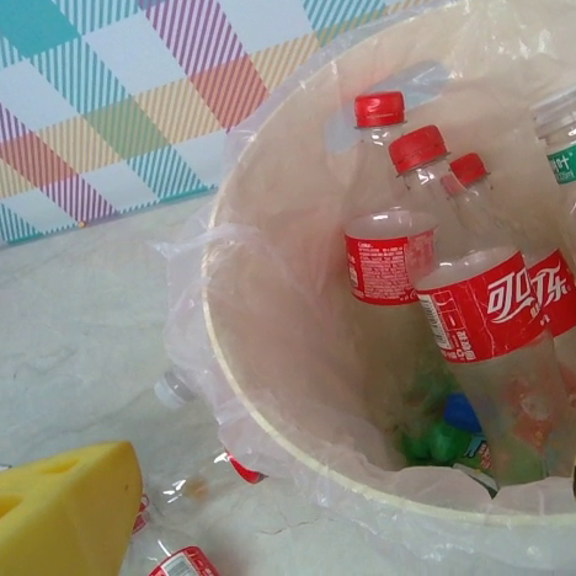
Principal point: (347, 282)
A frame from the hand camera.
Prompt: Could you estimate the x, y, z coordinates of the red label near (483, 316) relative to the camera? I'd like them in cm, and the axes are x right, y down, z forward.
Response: [7.1, 1.8, 25.3]

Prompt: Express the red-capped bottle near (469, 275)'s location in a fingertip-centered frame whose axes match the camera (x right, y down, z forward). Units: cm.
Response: [6.2, -3.9, 16.0]

